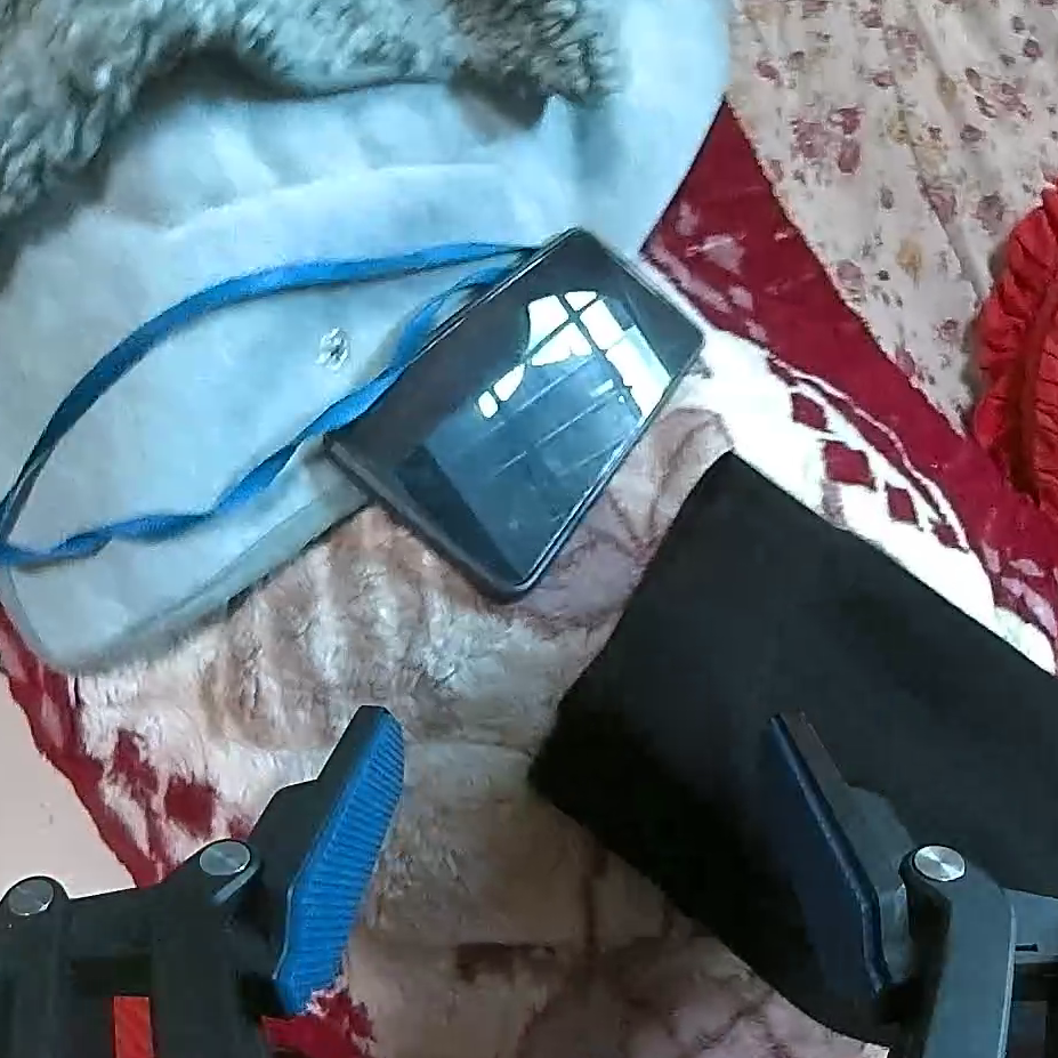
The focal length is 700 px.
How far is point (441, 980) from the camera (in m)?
0.165
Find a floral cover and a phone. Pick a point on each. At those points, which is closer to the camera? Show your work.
Floral cover: pixel (987, 40), depth ≈ 40.2 cm
Phone: pixel (525, 417), depth ≈ 22.4 cm
Compare the depths: 22.4 < 40.2
Closer: phone
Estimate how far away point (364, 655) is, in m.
0.182
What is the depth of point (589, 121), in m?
0.261
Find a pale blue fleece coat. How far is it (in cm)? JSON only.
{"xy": [245, 268], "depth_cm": 15.7}
